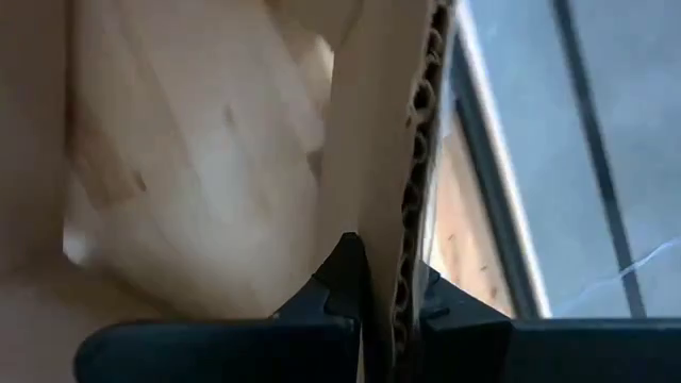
The spot at column 284, row 161 and the spot at column 129, row 216: distance (m)? Digits only.
Answer:
0.138
Is the spot at column 129, row 216 more than 0.1 metres from where the picture was taken? True or false?
Answer:
True.
How far back from the lens is the spot at column 87, row 177 (m)? Digits only.
Answer:
0.277
At what distance from the camera does the spot at column 284, row 161 appear (m)? Digits only.
Answer:
0.302
Judging from the image, how far is the spot at column 261, row 52 from the spot at column 87, row 177 (m)? Digits only.
Answer:
0.174
How far is the spot at column 81, row 62 to the spot at column 106, row 227 (m)? Digits only.
Answer:
0.132
